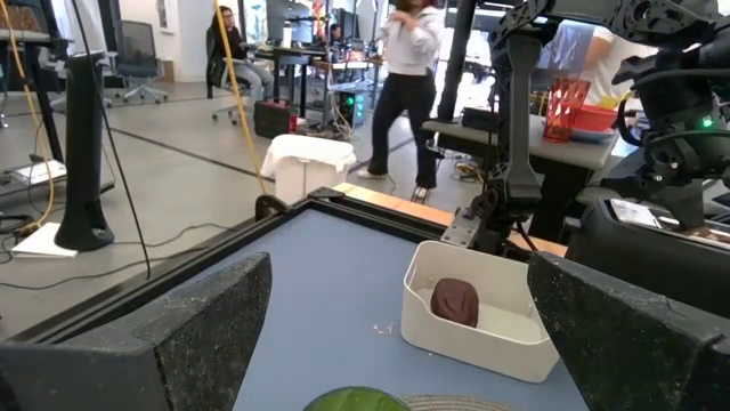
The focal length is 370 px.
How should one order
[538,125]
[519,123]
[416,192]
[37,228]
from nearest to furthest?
[519,123], [538,125], [37,228], [416,192]

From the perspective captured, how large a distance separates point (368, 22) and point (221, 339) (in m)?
5.467

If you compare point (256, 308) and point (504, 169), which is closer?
point (256, 308)

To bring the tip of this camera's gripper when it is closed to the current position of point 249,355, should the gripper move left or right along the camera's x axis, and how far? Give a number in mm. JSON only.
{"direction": "left", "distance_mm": 40}

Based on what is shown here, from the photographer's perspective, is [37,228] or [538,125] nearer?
[538,125]

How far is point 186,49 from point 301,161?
4894mm

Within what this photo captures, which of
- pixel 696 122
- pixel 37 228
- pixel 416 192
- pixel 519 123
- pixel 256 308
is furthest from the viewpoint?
pixel 416 192

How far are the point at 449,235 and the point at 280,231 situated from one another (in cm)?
31.6

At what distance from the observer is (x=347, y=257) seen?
24.57 inches

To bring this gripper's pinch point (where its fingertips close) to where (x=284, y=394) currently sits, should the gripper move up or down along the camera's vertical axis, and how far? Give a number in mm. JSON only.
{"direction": "down", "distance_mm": 171}

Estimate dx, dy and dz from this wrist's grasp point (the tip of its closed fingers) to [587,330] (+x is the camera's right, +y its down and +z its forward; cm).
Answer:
(3.9, 0.8, -2.7)

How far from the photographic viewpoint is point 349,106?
190.44 inches

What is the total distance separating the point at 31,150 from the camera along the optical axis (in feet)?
9.592

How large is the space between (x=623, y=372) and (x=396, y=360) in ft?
1.280

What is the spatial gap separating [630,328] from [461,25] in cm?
100.6

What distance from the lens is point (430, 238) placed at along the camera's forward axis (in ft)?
2.282

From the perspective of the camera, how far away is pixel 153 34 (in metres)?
5.405

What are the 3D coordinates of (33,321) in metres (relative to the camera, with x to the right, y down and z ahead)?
(-1.343, 0.451, 1.467)

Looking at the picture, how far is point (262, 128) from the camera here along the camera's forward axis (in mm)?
4093

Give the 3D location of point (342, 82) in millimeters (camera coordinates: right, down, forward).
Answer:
(-331, -1659, 4849)

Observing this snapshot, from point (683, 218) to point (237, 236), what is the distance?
617mm

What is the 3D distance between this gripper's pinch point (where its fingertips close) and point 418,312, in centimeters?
34.2

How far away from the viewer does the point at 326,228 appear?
708 mm

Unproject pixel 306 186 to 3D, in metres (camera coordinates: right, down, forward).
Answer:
(-0.335, -0.121, 2.010)

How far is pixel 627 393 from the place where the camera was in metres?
0.072

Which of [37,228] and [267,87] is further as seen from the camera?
[267,87]

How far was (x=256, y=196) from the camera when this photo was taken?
110.15 inches
